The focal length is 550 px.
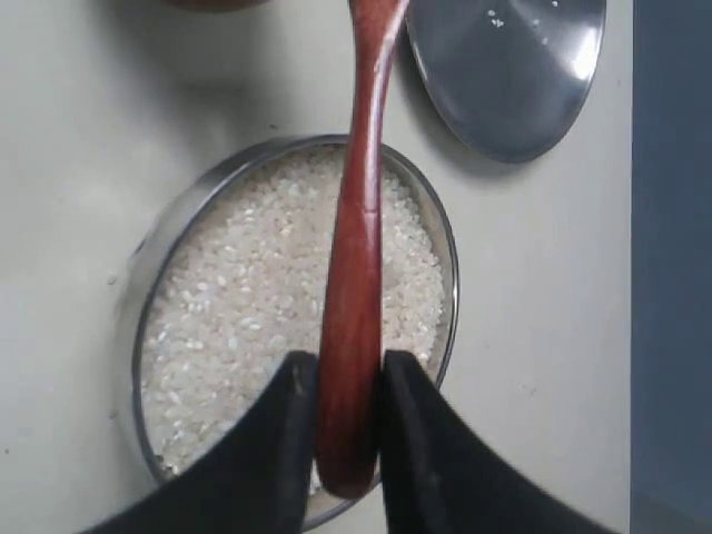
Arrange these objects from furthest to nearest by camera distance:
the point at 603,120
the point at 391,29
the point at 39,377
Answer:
the point at 603,120 → the point at 39,377 → the point at 391,29

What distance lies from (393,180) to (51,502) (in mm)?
170

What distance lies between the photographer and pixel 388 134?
288 millimetres

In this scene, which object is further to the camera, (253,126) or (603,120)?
(603,120)

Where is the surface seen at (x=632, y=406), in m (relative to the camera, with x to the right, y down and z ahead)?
(0.320, 0.187, 0.637)

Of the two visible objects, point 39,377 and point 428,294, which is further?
point 428,294

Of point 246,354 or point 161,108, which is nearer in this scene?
point 246,354

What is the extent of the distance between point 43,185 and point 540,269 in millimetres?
342

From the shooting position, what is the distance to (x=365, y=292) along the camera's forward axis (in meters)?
0.11

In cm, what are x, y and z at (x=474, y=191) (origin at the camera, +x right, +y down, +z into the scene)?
(7.6, -3.3, 34.8)

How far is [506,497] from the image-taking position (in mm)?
67

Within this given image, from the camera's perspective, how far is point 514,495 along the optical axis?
67 mm

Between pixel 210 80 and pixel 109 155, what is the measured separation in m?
0.05

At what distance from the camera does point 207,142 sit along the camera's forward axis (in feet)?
0.72

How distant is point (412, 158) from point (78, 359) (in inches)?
7.49

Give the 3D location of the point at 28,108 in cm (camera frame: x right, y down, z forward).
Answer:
(-10.5, -4.4, 17.7)

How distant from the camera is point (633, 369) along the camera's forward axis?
2.021 feet

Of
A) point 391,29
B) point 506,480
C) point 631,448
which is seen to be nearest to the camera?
point 506,480

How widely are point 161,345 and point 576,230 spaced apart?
379 mm

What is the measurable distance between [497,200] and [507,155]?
0.127 feet

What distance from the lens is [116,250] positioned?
202mm

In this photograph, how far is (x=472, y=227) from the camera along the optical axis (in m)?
0.35

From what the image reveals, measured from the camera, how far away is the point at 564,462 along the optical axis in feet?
1.64
